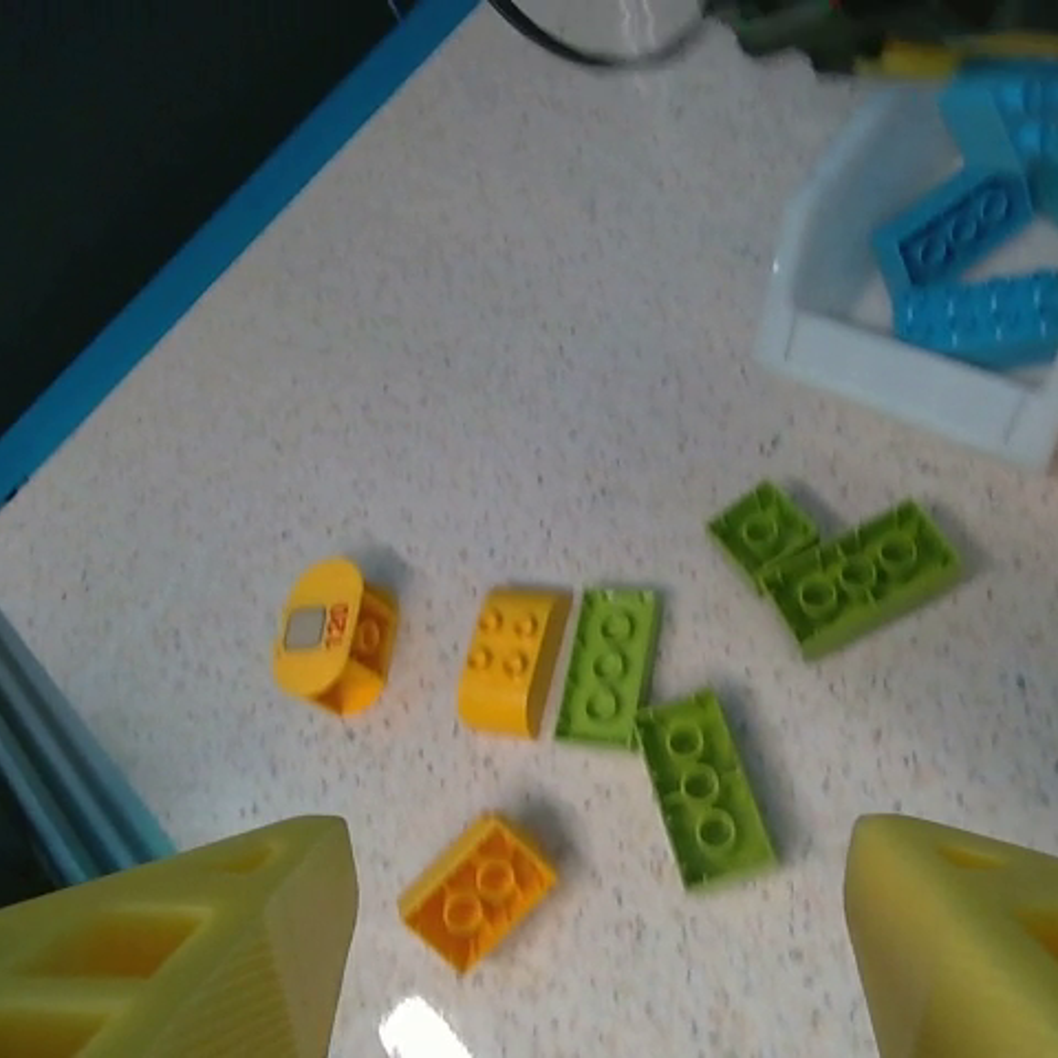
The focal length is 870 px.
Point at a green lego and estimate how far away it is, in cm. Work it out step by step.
Location: (838, 589)
Opposite edges: (785, 618), (940, 535)
Span in the image = √((940 − 785)² + (618 − 535)²) = 176 px
Actual span ≈ 6.2 cm
Distance = focal length × actual span ÷ span in the image = 870 × 6.2 ÷ 176 = 30.6 cm
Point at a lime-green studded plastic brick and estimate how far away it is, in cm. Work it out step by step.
Location: (710, 816)
Opposite edges: (674, 704), (732, 878)
Span in the image = √((732 − 674)² + (878 − 704)²) = 183 px
Actual span ≈ 6.1 cm
Distance = focal length × actual span ÷ span in the image = 870 × 6.1 ÷ 183 = 29.0 cm
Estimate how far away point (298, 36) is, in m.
0.607
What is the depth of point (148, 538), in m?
0.472
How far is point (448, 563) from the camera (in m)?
0.398
